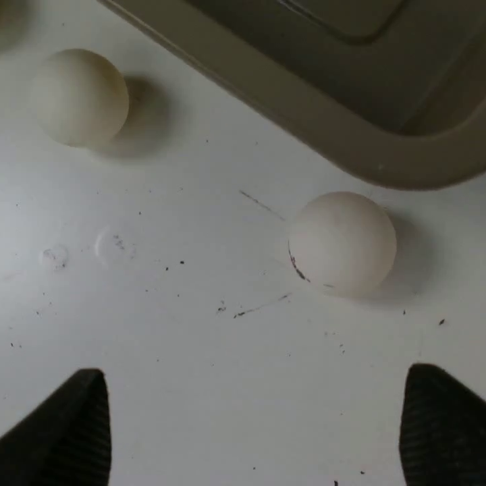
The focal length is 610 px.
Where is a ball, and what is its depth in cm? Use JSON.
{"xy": [77, 93], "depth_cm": 23.8}
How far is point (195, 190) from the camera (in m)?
0.265
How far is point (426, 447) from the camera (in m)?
0.103
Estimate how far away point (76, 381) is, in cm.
10.8
